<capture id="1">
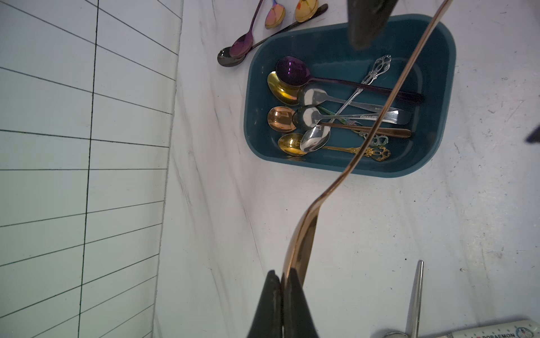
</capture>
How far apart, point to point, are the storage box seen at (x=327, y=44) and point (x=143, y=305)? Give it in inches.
24.1 in
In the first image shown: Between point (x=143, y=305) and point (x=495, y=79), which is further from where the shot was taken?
point (x=143, y=305)
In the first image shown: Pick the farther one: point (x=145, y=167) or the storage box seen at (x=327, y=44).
point (x=145, y=167)
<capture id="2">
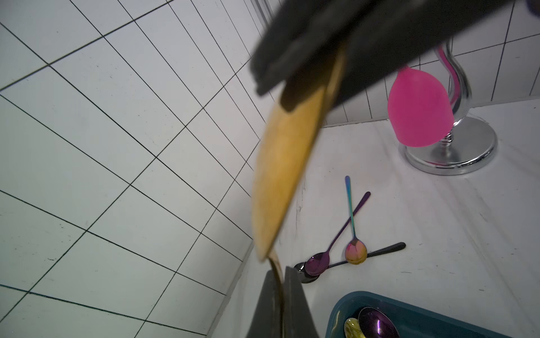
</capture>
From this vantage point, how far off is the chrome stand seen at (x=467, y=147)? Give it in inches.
13.9 in
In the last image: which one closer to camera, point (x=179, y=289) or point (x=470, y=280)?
point (x=470, y=280)
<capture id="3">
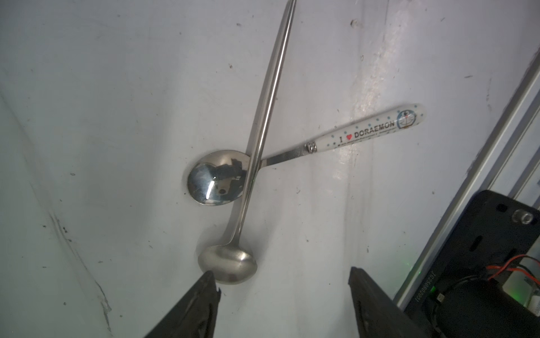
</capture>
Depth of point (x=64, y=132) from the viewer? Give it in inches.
5.2 in
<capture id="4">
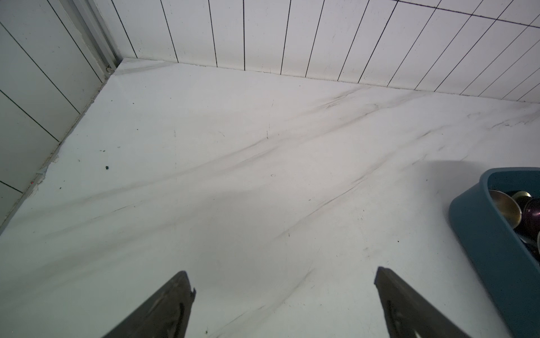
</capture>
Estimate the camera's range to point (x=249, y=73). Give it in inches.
14.8 in
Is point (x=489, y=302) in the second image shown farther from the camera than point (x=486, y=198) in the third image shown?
yep
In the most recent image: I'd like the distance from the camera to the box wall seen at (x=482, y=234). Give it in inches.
8.7 in
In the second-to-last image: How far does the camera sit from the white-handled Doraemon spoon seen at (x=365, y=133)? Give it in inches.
5.7 in
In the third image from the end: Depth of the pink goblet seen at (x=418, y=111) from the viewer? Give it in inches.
9.7 in
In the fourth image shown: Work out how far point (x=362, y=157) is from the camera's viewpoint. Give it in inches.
11.9 in
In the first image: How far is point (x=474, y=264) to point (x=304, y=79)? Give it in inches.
12.2 in
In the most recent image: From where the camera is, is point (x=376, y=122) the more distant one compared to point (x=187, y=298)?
yep
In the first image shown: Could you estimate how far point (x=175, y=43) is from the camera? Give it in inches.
17.0 in
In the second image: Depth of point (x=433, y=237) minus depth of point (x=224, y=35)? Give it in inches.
-5.2 in
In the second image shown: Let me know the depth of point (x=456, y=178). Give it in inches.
13.7 in
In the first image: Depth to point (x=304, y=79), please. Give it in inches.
11.1 in
